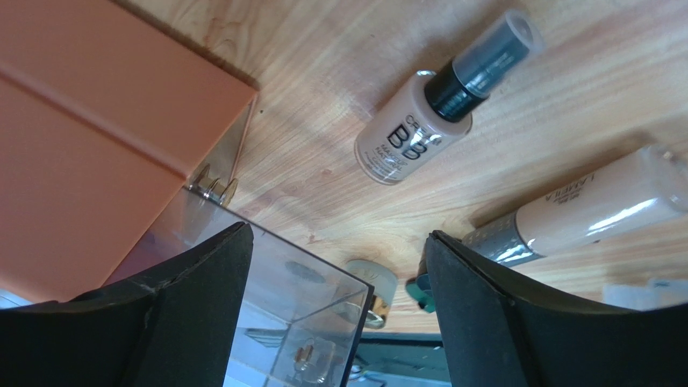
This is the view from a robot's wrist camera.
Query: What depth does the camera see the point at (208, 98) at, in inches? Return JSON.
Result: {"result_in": 7.8}
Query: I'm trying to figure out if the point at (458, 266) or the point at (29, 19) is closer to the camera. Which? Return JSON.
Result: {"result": "point at (458, 266)"}
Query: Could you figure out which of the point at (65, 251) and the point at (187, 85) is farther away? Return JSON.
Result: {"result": "point at (187, 85)"}
